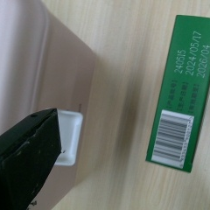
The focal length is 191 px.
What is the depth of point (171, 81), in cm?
11.3
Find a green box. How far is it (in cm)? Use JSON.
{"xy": [183, 92], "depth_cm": 11.2}
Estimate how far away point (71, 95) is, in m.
0.210
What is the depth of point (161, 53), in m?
0.255
